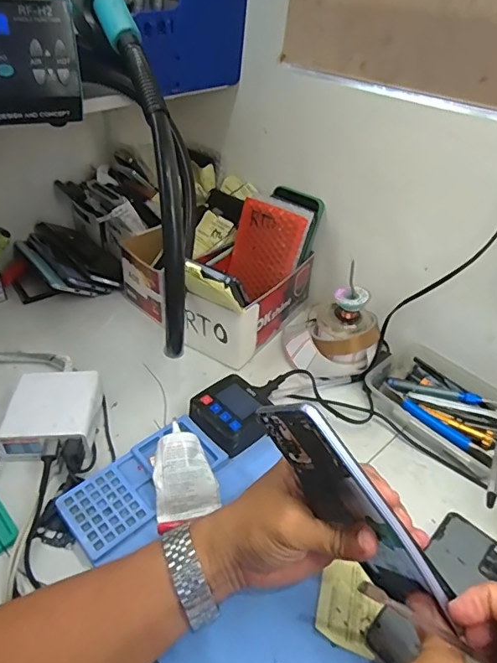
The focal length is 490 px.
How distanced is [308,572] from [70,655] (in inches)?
6.38

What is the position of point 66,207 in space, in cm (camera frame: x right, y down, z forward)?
(-30.7, -21.0, 79.5)

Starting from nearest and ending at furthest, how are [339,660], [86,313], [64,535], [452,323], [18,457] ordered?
[339,660], [64,535], [18,457], [452,323], [86,313]

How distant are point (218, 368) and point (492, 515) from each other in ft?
1.053

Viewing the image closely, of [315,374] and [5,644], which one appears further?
[315,374]

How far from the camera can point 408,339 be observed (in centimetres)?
60.8

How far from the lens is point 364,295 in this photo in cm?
57.6

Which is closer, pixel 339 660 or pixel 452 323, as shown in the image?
pixel 339 660

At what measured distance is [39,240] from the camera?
739 mm

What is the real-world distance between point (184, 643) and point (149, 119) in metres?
0.407

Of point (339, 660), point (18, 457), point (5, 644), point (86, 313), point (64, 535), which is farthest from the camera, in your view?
point (86, 313)

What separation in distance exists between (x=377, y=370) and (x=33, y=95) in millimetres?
460

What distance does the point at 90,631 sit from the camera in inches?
12.88

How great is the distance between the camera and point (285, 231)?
0.593 meters

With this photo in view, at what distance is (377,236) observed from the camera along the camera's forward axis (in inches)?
23.58

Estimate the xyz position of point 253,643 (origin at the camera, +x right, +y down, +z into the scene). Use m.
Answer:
(0.003, 0.229, 0.378)

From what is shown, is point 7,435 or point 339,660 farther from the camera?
point 7,435

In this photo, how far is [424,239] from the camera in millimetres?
552

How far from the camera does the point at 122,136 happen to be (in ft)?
2.454

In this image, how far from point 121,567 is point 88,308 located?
0.423 metres

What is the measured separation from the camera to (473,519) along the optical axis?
1.567 ft

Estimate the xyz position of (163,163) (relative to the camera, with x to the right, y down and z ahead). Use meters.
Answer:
(-0.070, -0.138, 0.387)

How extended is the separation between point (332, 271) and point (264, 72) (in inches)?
10.72
